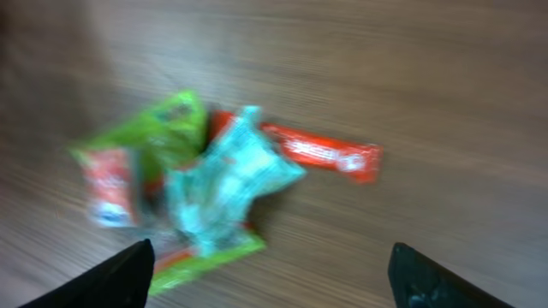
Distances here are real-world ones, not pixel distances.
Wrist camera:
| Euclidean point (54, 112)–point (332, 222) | 351 millimeters |
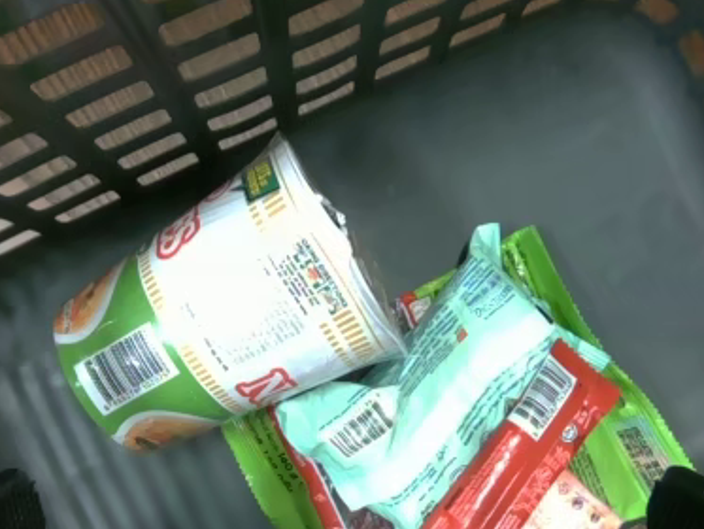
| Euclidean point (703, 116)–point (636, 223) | 54 millimeters |
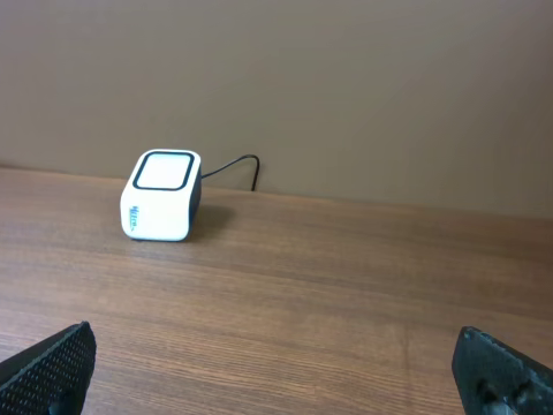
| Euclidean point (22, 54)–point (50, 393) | 707 millimeters |
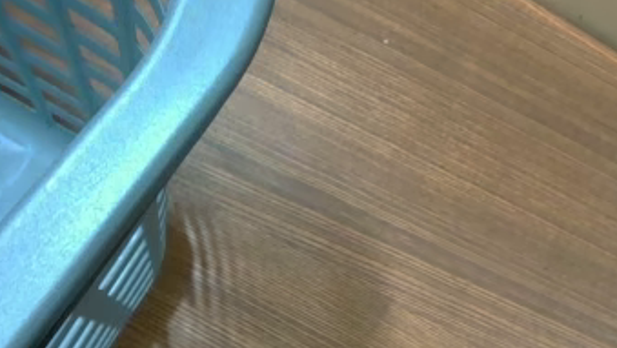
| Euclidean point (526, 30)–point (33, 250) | 443 millimeters |
